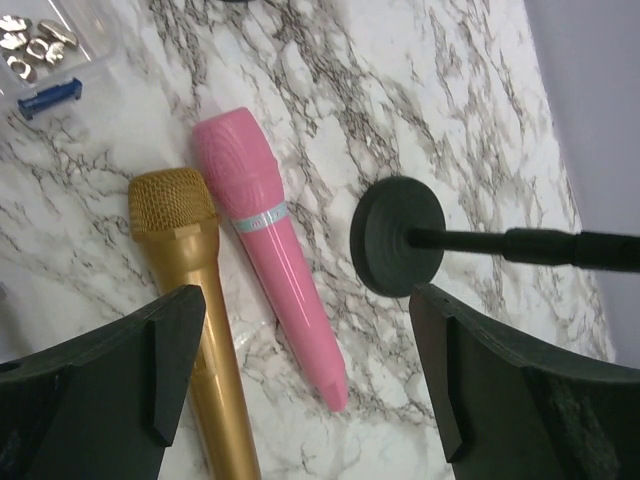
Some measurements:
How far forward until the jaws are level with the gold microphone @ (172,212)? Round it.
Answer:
Approx. 6 centimetres.
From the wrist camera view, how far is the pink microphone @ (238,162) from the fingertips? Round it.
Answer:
Approx. 11 centimetres.
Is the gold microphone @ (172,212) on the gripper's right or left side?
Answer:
Left.
